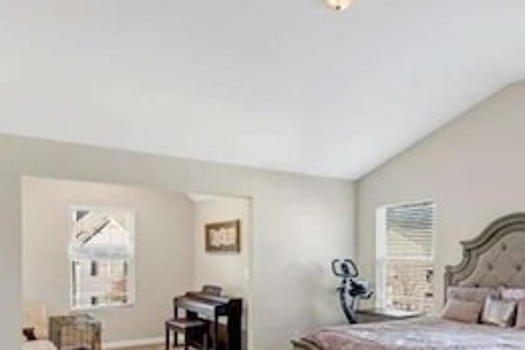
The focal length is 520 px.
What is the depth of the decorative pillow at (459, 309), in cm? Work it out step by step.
Endpoints: (443, 308), (481, 312)
True size ~ 36.5 cm
Size in pixels = sqrt((481 - 443)**2 + (312 - 308)**2) = 38 px
Distance = focal length * true size / size in pixels = 520 * 36.5 / 38 = 499.5 cm
